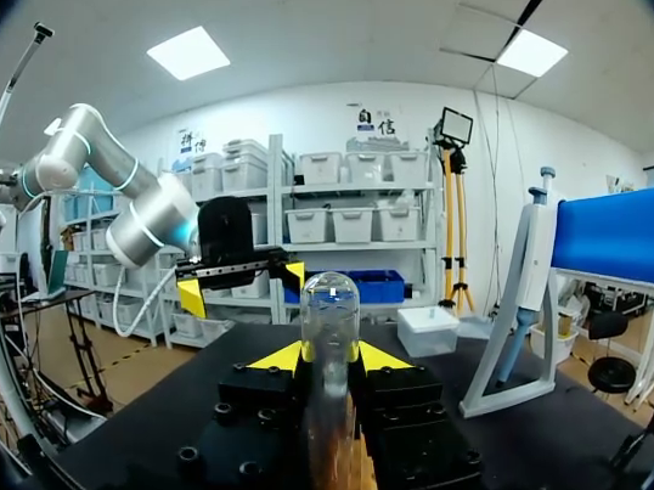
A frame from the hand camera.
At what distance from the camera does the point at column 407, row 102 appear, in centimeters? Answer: 223.1 cm
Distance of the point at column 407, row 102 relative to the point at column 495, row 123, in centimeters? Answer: 102.9 cm
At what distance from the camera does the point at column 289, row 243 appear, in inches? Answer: 74.3 in
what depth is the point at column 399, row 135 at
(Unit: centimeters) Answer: 224.8 cm
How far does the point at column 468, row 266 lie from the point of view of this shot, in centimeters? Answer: 218.2 cm
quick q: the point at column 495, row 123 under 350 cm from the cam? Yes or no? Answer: yes
